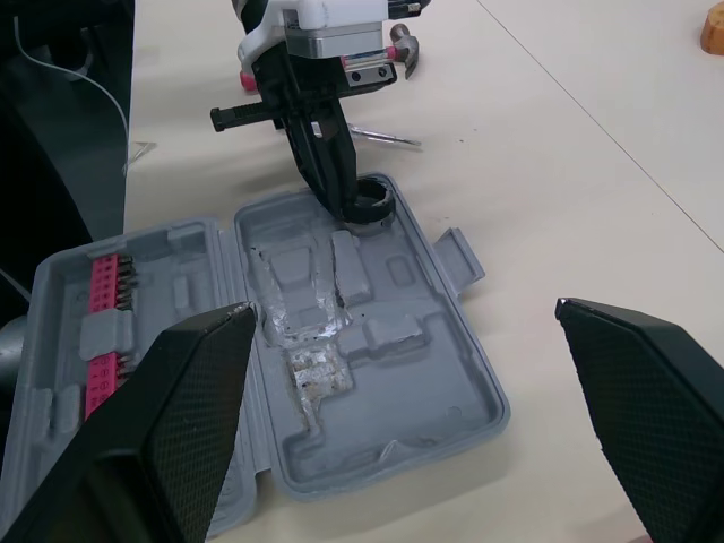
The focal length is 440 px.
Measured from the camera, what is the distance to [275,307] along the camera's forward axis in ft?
0.92

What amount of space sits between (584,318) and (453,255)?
208 millimetres

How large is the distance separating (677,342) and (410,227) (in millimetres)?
241

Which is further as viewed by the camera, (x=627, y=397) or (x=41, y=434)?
(x=41, y=434)

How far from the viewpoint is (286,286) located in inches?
11.36

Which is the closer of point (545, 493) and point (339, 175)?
point (545, 493)

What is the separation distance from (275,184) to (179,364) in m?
0.30

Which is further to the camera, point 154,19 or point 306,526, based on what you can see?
point 154,19

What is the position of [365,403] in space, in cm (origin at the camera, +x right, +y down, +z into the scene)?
(0.0, 7.1, 24.2)

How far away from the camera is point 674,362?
65 millimetres

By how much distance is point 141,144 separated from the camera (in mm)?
403

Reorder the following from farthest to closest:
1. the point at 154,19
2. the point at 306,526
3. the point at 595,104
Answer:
the point at 154,19 > the point at 595,104 > the point at 306,526

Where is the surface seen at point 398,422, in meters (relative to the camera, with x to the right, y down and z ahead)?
(0.017, 0.080, 0.235)

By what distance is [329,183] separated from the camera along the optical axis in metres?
0.29

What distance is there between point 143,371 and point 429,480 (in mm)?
192

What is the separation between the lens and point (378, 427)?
0.23 m

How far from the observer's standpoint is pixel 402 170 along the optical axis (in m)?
0.36

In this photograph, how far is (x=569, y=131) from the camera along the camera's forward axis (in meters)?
0.39

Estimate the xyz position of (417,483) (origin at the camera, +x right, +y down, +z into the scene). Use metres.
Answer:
(0.026, 0.107, 0.223)

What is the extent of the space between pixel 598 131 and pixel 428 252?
21.7 centimetres

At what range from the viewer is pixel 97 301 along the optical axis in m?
0.28

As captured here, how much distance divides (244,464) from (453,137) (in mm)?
301

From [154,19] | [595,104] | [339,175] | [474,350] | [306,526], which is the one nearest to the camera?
[306,526]
